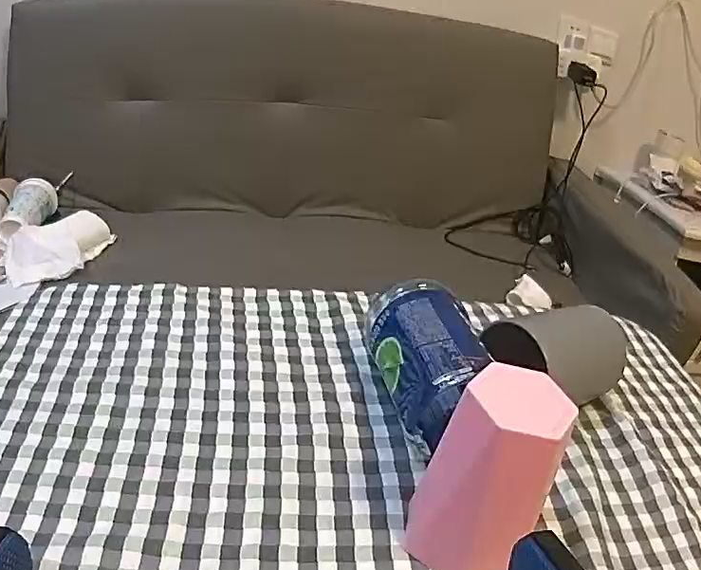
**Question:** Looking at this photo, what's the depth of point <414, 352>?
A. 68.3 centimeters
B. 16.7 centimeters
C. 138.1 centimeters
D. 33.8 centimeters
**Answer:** D. 33.8 centimeters

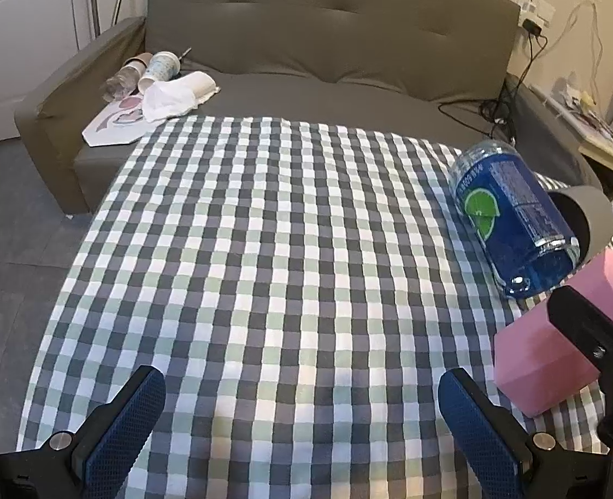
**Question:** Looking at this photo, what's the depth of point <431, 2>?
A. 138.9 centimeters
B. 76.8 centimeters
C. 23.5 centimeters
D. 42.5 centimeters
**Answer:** B. 76.8 centimeters

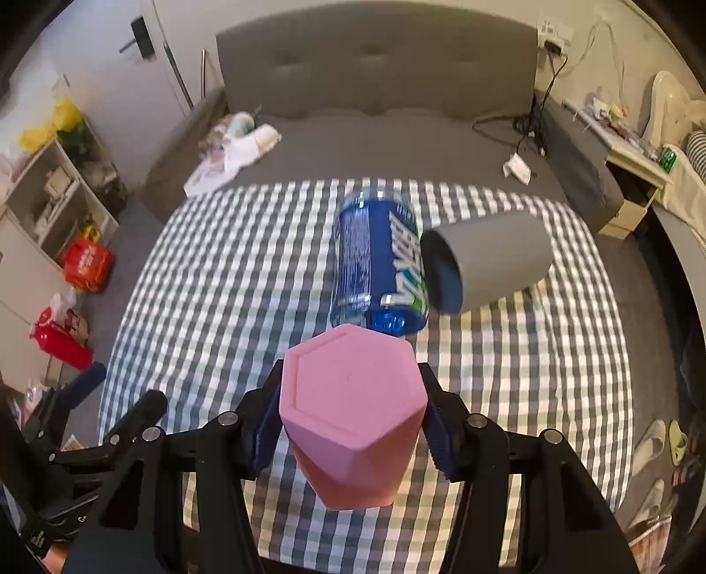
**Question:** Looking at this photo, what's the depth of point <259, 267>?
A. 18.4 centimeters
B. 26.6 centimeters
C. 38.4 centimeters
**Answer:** B. 26.6 centimeters

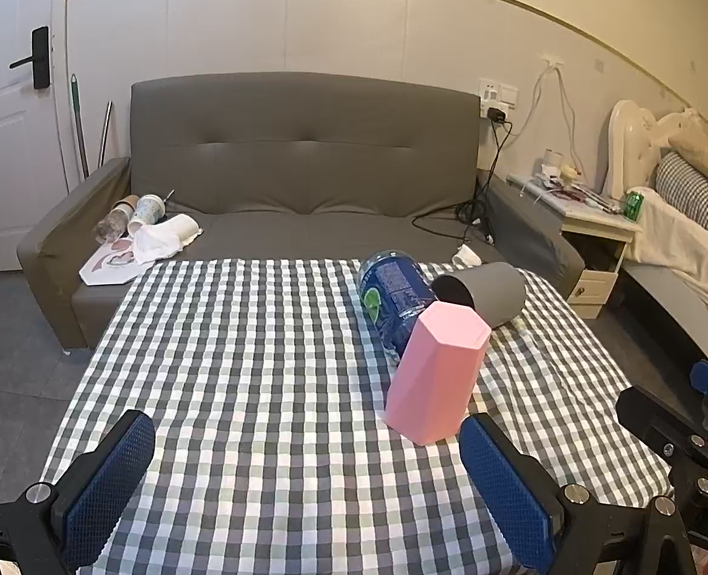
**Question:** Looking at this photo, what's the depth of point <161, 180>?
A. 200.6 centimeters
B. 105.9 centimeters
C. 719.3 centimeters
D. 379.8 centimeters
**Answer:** B. 105.9 centimeters

